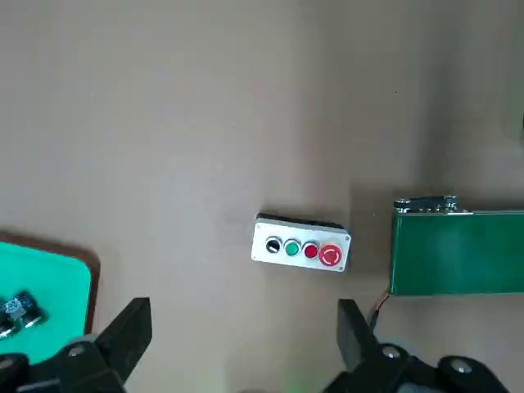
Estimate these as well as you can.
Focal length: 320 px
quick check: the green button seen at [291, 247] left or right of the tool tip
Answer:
Right.
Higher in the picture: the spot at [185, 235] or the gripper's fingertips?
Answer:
The spot at [185, 235].
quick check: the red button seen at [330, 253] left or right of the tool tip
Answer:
Right.
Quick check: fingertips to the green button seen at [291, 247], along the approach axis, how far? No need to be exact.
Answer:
About 39 cm.
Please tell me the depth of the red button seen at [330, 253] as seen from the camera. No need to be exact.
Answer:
About 54 cm.
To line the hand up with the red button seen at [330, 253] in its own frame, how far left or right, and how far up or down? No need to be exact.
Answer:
12 cm right, then 9 cm down.
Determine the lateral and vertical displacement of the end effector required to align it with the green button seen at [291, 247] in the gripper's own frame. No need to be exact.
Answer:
5 cm right, then 8 cm down.
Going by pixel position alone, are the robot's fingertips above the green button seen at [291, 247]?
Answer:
No.
